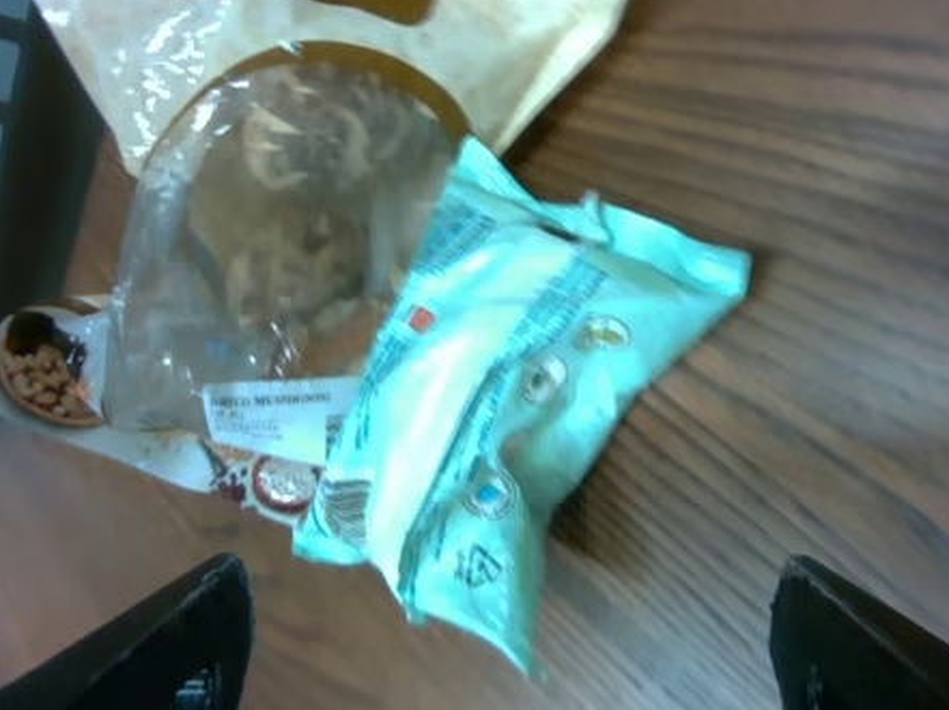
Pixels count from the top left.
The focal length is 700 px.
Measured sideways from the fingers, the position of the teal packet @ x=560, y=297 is 1.1 centimeters right.
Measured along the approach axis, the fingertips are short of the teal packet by 7.2 centimeters.
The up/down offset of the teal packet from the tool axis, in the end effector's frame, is 1.5 centimeters up.
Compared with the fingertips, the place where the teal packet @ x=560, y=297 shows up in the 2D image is higher.
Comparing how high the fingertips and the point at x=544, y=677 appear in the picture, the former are higher.
